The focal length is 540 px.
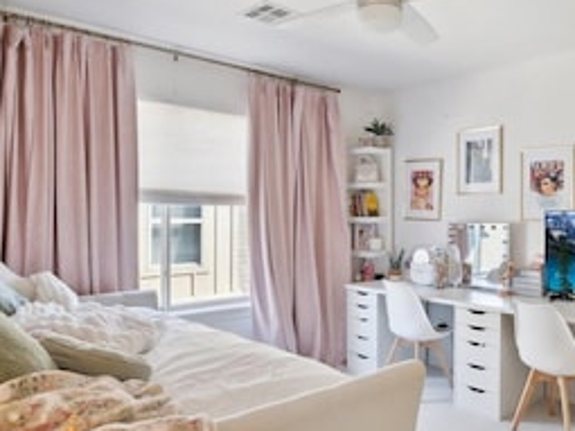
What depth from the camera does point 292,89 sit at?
167 inches

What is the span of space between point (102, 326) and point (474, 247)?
258 centimetres

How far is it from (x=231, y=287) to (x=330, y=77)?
1.81m

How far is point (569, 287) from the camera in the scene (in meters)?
3.15

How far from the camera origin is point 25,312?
2.64m

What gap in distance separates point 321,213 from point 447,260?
3.54ft

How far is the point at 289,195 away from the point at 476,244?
1474mm

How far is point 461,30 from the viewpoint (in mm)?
3086

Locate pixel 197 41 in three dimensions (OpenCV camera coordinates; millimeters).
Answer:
(-511, -1109, 3675)

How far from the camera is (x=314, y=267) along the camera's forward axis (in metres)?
4.22

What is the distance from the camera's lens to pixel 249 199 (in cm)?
411

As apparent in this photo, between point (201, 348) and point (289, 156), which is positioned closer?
point (201, 348)

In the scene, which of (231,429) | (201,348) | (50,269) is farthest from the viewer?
(50,269)

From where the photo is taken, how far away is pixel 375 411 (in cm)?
158

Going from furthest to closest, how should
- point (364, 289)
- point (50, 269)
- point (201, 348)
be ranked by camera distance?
point (364, 289)
point (50, 269)
point (201, 348)

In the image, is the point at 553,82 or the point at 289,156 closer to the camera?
the point at 553,82

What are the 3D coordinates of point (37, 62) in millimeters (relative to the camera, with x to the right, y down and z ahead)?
(-1291, -840, 3365)

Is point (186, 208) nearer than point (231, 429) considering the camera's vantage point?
No

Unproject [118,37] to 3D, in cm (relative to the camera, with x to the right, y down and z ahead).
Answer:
(-96, -109, 364)

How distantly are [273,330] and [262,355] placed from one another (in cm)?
184

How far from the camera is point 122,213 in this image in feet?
11.7

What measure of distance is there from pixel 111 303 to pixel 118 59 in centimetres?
146

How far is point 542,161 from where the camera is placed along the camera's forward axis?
3453 mm
